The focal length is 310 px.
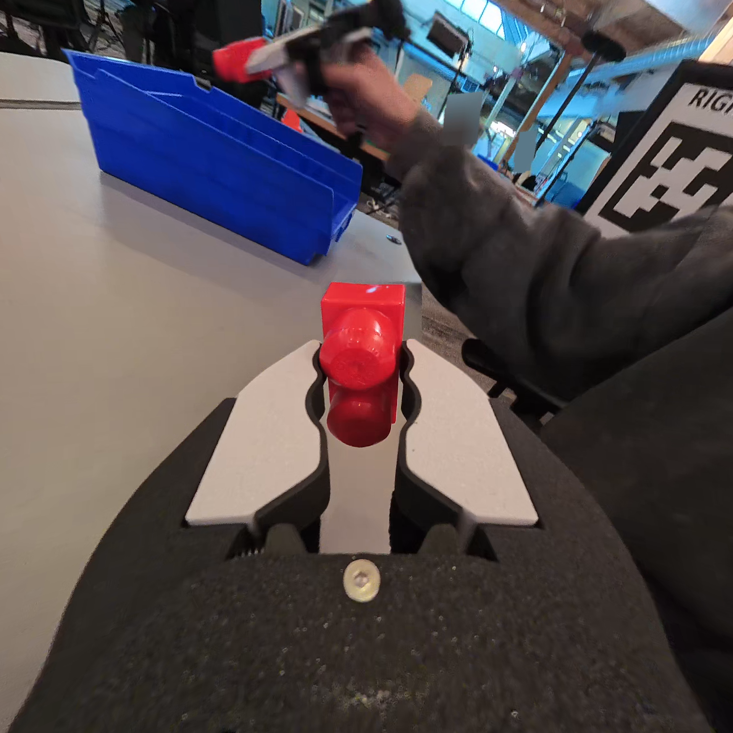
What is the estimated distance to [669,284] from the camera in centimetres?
30.6

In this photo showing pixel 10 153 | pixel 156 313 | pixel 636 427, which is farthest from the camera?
pixel 10 153

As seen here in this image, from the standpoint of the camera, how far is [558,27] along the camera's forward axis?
4648 mm

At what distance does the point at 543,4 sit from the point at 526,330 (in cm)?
713.0

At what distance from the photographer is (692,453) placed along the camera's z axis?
0.819ft

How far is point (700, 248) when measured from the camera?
11.69 inches

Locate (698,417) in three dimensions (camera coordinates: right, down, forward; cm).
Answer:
(27.7, 4.2, 25.7)

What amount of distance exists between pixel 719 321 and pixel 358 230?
50.2cm

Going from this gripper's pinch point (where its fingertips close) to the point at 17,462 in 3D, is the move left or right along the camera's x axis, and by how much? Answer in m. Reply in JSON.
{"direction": "left", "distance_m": 0.170}

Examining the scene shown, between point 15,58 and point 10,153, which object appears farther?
point 15,58

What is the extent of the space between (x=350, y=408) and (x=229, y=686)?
0.083 m

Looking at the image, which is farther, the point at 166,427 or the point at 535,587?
the point at 166,427

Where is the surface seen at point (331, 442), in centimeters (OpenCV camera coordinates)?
(-2.6, 5.7, 23.2)

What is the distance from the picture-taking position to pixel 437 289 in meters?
0.445

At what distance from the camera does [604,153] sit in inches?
91.70

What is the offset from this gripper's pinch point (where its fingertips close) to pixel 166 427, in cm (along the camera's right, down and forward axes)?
(-12.3, 4.7, 4.8)

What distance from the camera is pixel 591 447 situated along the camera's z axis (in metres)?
0.310

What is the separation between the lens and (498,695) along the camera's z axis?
0.038 meters

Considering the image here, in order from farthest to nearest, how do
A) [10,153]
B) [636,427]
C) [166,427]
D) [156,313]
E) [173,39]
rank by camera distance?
[173,39]
[10,153]
[636,427]
[156,313]
[166,427]

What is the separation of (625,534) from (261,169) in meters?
0.491

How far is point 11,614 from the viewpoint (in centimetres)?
11.9

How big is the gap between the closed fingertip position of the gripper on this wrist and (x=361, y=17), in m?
0.392

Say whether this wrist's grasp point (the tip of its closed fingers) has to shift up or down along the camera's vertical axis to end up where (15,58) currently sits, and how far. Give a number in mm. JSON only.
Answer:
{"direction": "up", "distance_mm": 486}

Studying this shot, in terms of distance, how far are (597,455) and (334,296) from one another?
1.062 feet

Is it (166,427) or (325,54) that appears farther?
(325,54)

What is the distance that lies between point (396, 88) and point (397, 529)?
452 millimetres

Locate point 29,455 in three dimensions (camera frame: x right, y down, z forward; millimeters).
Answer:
(-169, 45, 154)
